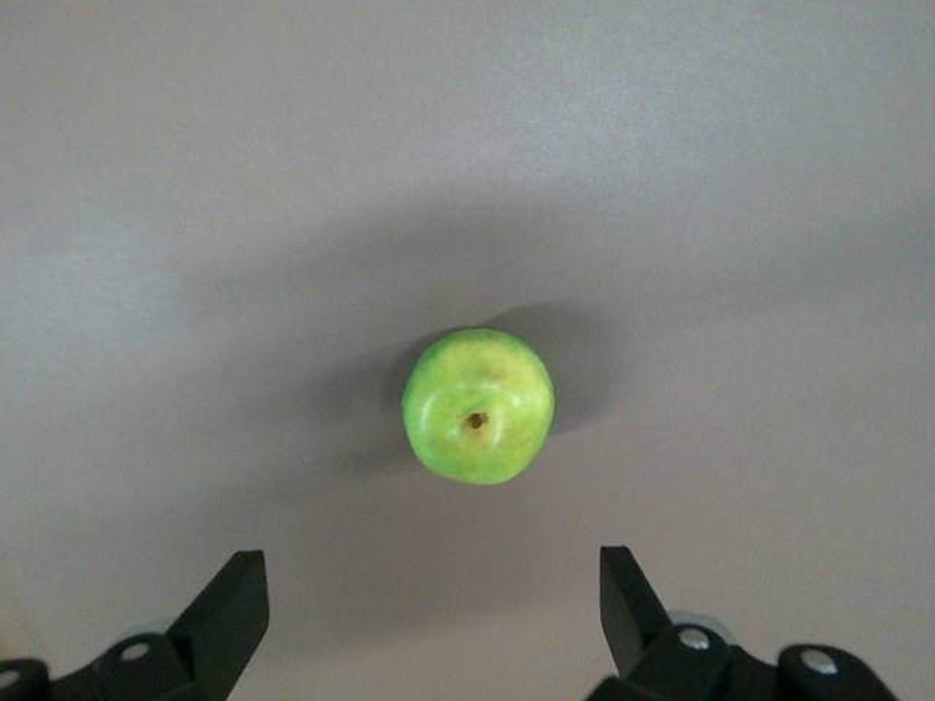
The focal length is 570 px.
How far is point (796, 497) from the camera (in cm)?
35.6
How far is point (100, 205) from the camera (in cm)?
32.7
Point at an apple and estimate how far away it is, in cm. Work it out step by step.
Pixel: (476, 403)
Edge pixels: (453, 480), (503, 332)
Span in the image = √((503 − 453)² + (480 − 332)²) = 156 px
True span ≈ 8.2 cm
Depth = focal length × true span ÷ span in the image = 570 × 8.2 ÷ 156 = 30.0 cm
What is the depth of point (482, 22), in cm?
28.9
